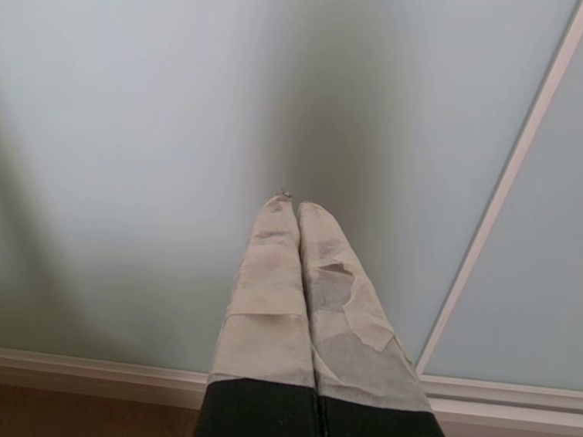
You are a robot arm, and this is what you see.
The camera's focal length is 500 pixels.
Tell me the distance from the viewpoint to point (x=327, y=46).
39.7 centimeters.
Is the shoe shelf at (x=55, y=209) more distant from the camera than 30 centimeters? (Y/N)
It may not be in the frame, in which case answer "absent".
absent
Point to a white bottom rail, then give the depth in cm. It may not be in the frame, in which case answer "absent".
(x=60, y=364), 73.6 centimeters
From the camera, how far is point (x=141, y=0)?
37.8 centimeters.
